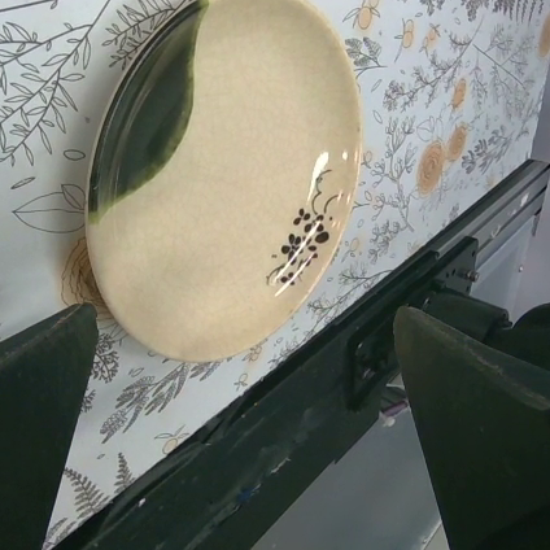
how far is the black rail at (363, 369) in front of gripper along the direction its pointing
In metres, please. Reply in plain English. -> The fingertips would draw even with the black rail at (363, 369) after a forward move of 0.095 metres.
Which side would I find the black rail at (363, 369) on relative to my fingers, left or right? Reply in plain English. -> To bring the tool in line with the black rail at (363, 369), nudge it right.
